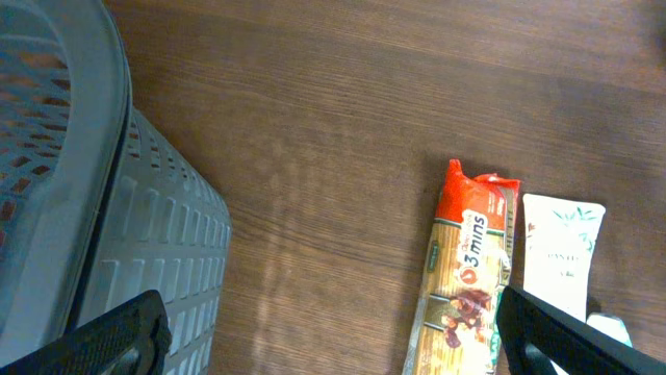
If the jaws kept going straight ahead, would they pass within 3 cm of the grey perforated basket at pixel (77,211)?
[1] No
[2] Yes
1
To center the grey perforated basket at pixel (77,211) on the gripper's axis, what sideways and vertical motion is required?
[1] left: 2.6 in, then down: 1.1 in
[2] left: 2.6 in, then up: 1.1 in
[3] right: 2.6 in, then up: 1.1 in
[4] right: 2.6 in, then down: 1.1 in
2
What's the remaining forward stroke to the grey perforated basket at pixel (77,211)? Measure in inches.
0.2 in
